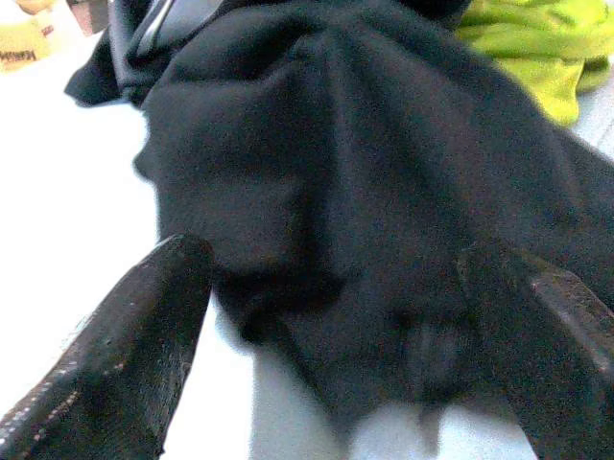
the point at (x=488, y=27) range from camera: 209mm
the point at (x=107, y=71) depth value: 280mm
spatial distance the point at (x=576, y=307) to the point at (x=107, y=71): 316mm
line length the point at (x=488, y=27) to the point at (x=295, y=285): 189mm
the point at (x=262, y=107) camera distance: 126mm
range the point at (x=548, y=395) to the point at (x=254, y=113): 107mm
